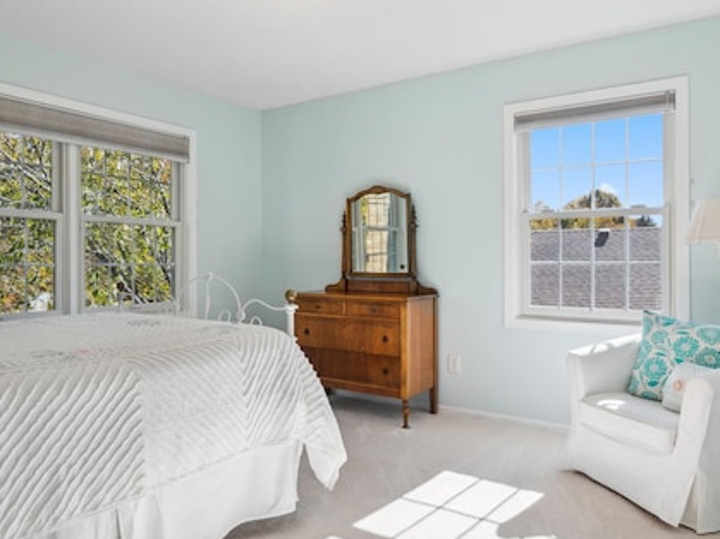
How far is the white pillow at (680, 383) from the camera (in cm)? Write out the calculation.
Edge pixels: (696, 364), (663, 407)
Physical size ≈ 23.3 cm
Size in pixels = √((696 − 663)² + (407 − 364)²) = 54 px
Focal length ≈ 590 px
Depth = focal length × physical size / size in pixels = 590 × 23.3 / 54 = 254.6 cm
